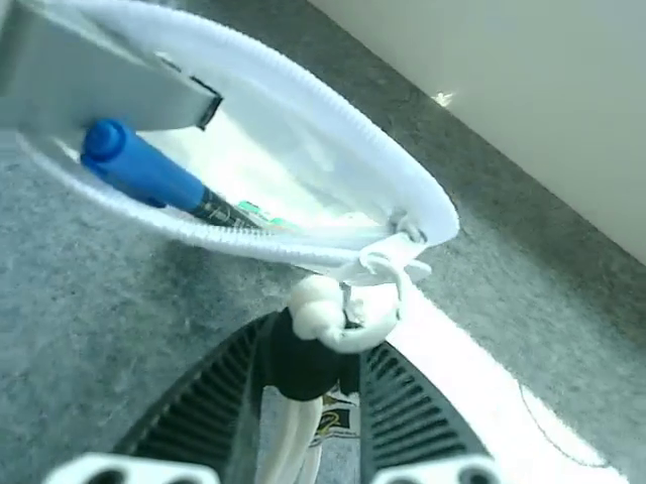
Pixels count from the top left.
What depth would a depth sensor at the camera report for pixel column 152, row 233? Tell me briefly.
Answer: Close to 11.3 inches.
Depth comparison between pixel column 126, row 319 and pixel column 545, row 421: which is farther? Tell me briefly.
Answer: Pixel column 545, row 421 is more distant.
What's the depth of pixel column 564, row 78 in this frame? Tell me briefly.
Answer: It's roughly 15.2 inches from the lens.
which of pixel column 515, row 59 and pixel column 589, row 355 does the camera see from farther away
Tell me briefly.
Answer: Probably pixel column 515, row 59.
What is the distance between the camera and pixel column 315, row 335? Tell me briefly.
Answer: About 4.4 inches.
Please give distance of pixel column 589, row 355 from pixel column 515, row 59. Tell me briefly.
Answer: They're about 10.1 inches apart.
